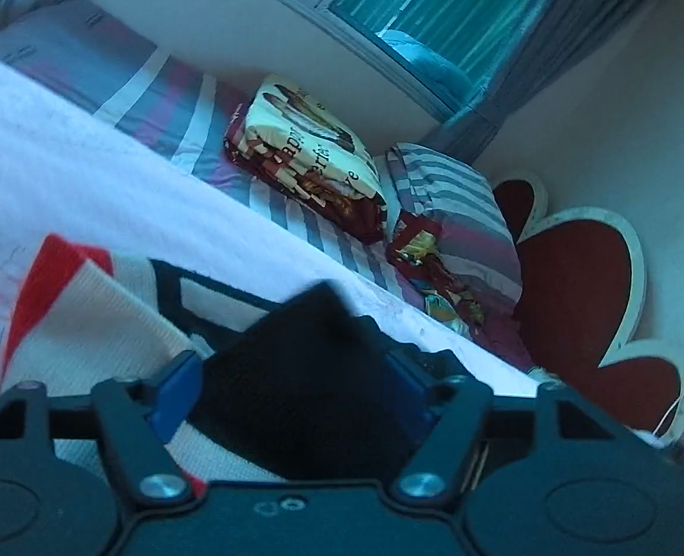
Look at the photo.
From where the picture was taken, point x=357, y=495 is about 63 mm away.
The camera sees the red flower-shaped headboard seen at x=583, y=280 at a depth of 1428 mm.
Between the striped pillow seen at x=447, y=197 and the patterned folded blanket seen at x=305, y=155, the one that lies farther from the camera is the striped pillow.
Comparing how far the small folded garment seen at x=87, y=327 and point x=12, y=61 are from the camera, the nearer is the small folded garment seen at x=87, y=327.
